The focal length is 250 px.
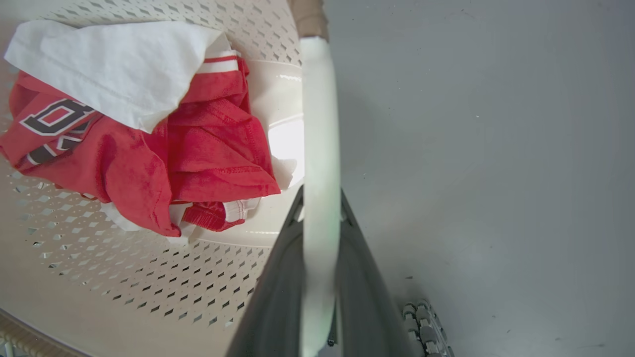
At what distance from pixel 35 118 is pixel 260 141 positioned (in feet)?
0.570

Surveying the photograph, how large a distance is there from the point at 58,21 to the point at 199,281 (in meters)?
0.249

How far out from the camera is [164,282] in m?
0.233

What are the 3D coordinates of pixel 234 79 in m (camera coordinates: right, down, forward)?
(-0.073, -0.086, 0.224)

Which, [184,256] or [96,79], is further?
[184,256]

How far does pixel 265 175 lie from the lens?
0.784ft

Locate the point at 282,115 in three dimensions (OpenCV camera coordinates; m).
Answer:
(-0.034, -0.061, 0.257)

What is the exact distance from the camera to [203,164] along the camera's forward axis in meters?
0.222

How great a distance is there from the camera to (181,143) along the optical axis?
223 millimetres

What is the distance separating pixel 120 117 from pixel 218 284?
0.551 feet

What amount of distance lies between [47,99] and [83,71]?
4.0 cm

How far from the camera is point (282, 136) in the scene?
260 mm

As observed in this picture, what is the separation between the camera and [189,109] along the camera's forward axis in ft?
0.732

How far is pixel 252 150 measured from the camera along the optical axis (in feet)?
0.810

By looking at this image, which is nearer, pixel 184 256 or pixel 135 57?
pixel 135 57

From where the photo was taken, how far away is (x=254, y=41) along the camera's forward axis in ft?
0.707

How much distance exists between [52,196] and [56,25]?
161 mm

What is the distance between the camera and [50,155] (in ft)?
0.669

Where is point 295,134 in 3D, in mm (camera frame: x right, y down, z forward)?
(-21, -42, 259)
